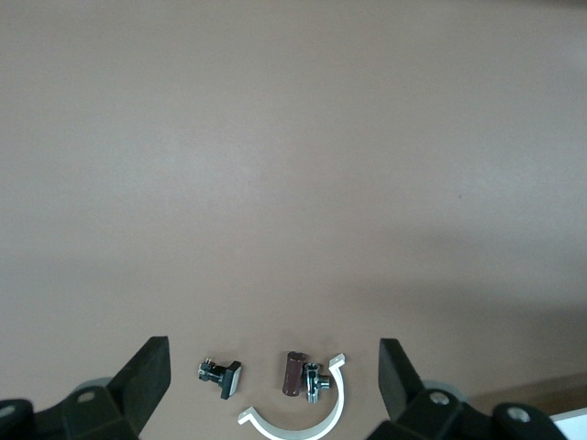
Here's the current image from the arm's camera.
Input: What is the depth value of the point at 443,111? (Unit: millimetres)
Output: 532 mm.
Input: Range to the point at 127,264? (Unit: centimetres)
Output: 58.2 cm.
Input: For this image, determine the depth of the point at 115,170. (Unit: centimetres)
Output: 57.2 cm.
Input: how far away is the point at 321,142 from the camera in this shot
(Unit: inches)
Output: 21.5 in.
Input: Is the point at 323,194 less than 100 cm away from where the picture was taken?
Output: Yep.
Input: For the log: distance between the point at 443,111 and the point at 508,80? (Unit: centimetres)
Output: 10.4 cm.
